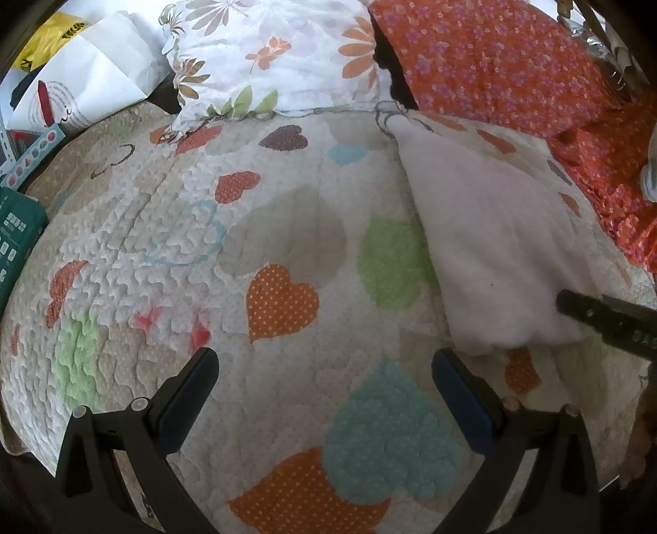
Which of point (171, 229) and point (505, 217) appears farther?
point (171, 229)

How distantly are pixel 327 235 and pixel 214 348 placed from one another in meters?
0.128

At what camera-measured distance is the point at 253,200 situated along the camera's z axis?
250 mm

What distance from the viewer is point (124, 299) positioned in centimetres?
17.2

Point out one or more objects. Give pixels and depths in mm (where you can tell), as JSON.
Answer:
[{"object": "white flowered pillow", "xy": [267, 57]}, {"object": "white paper bag", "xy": [82, 82]}, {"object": "green box", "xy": [16, 246]}, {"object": "orange flowered fabric", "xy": [492, 61]}, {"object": "yellow bag", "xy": [53, 37]}, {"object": "bare quilt", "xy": [184, 246], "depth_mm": 214}]

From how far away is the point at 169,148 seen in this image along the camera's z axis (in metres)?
0.325

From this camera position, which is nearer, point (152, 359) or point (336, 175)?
point (152, 359)

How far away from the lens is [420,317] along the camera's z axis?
0.544 feet

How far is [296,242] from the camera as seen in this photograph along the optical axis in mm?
211

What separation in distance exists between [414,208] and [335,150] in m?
0.141

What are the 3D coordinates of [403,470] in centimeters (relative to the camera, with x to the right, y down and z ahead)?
(4.5, 11.2, 10.7)

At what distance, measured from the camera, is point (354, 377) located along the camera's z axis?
0.472ft

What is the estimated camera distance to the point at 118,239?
0.216 m

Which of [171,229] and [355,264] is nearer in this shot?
[355,264]

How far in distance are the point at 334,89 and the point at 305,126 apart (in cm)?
9.9

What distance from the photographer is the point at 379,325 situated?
0.539 feet

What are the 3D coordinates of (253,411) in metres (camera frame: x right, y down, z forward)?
(-0.043, 0.082, 0.130)

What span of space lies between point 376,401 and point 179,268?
0.191 m
